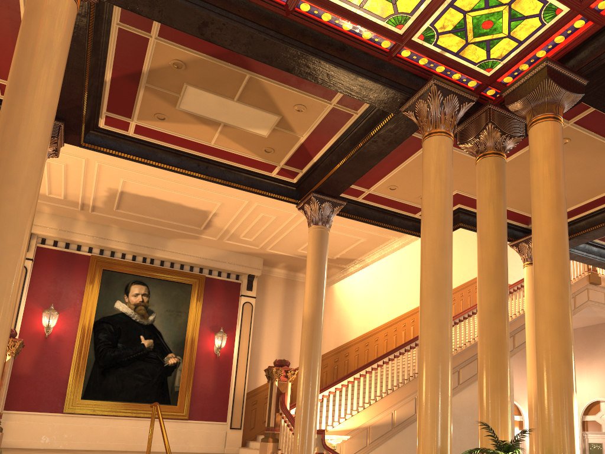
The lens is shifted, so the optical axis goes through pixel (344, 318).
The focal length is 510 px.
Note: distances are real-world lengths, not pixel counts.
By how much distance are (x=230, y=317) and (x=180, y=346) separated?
4.64 feet

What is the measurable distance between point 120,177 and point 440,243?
6.44m

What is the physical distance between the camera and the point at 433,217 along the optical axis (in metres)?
5.61

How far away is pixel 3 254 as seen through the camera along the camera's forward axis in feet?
11.7

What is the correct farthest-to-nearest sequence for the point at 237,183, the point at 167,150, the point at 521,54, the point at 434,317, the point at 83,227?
the point at 83,227, the point at 237,183, the point at 167,150, the point at 521,54, the point at 434,317

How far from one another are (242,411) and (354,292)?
4.72m

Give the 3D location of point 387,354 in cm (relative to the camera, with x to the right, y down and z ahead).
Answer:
(91, 72, 1038)

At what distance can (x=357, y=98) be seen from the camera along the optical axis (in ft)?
20.1

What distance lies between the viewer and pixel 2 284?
11.6ft

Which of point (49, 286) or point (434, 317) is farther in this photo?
point (49, 286)

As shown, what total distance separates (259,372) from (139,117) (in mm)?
7215

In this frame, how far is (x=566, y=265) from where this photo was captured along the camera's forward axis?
16.9ft

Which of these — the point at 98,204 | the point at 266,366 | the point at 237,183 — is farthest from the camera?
the point at 266,366

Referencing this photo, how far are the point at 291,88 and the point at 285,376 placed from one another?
15.7 ft

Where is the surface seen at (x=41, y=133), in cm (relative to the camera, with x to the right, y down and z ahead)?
(-229, -139, 386)

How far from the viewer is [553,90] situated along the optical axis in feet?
17.9

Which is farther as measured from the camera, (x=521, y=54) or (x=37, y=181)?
(x=521, y=54)

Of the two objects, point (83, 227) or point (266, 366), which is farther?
point (266, 366)

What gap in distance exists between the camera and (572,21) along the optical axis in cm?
527

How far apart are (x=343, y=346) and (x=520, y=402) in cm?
686

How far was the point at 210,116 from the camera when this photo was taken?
7102mm

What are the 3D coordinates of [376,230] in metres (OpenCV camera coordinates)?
(0.68, -1.88, 10.99)

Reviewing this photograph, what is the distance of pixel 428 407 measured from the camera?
514cm
